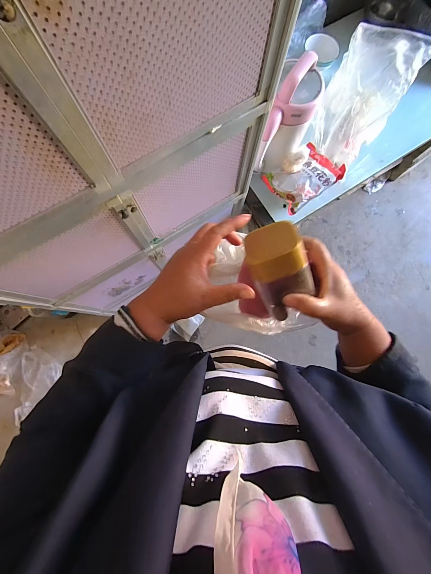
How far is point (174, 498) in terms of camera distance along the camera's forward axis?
16.5 centimetres

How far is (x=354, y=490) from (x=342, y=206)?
1.63 m

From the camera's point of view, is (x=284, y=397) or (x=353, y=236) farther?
(x=353, y=236)

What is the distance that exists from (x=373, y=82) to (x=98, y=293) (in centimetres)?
98.8

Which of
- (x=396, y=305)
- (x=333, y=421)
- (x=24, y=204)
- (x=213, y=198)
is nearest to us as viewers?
(x=333, y=421)

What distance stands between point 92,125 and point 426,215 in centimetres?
189.4

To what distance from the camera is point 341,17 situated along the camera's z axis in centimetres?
101.5

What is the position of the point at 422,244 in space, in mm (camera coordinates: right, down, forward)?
(1223, -250, 1528)

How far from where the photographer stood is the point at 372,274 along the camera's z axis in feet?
4.92

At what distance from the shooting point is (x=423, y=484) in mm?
195

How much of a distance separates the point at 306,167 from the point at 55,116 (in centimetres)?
73.2

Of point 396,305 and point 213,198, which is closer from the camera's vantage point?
point 213,198

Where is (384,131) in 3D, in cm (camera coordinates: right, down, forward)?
(68.2, -62.6, 103.8)

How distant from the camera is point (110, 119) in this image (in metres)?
0.30

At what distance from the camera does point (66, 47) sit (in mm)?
221

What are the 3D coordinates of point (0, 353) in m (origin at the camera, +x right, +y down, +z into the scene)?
(-1.130, 0.352, 1.353)

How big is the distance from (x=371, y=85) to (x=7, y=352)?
6.313ft

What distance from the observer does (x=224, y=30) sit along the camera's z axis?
0.952 ft

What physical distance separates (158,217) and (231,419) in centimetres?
48.0

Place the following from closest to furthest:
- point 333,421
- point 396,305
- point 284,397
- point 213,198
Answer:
point 333,421
point 284,397
point 213,198
point 396,305

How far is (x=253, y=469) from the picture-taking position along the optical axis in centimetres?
20.8

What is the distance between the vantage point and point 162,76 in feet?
0.97

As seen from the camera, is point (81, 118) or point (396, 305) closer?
point (81, 118)
